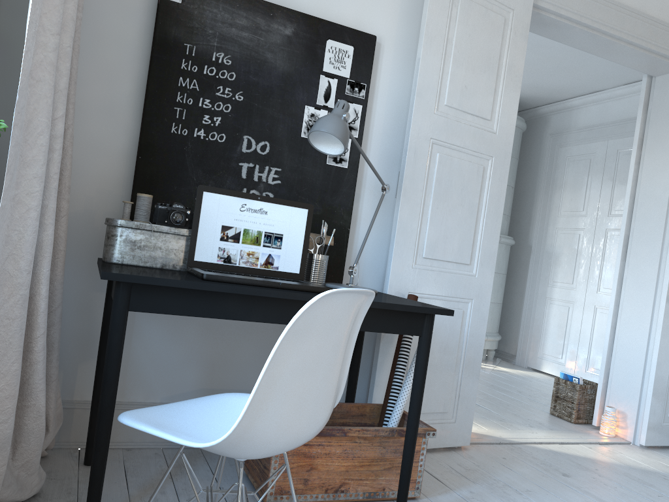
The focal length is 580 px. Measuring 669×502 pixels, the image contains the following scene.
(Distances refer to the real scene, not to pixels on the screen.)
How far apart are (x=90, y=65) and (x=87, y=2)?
23 cm

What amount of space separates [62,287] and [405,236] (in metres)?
1.43

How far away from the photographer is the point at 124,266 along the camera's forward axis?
1904 mm

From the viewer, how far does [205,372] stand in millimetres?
2489

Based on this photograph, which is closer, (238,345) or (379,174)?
(238,345)

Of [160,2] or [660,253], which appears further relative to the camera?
[660,253]

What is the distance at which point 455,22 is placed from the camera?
2698 mm

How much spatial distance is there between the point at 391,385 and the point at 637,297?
2050 mm

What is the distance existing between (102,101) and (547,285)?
16.1ft

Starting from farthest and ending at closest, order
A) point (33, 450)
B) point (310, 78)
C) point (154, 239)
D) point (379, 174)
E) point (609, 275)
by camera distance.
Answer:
point (609, 275) > point (379, 174) > point (310, 78) > point (154, 239) > point (33, 450)

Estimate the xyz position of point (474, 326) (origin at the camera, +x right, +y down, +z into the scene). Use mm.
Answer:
(706, 327, 2918)

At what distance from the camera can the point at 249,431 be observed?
121cm

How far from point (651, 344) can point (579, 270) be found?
7.05ft

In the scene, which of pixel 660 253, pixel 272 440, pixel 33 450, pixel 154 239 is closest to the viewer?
pixel 272 440

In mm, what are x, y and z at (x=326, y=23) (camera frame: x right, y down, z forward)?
(-36, -1045, 2541)

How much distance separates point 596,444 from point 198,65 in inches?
119

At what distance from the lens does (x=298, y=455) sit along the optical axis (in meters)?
2.03

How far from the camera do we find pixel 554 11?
10.0 ft

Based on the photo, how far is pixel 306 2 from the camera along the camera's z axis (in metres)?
2.56

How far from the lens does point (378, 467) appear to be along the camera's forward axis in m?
2.16

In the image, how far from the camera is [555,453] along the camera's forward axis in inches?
123

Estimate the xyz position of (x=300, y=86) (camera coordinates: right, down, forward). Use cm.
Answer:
(-15, -76, 251)
